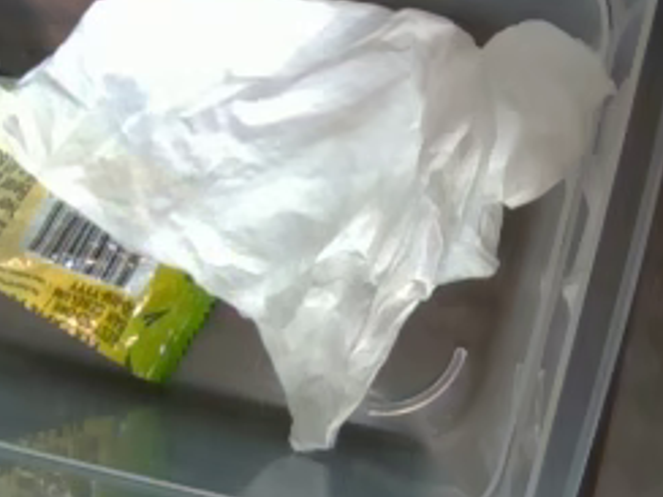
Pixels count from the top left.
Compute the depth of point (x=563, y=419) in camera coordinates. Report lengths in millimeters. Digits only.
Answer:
133
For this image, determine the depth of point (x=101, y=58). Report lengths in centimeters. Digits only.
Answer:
22.7
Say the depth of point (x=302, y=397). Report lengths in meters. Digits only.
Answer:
0.217
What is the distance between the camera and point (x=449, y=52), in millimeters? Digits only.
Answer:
211
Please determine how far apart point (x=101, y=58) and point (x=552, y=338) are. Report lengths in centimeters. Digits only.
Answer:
13.8
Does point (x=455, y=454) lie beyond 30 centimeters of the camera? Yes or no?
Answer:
no
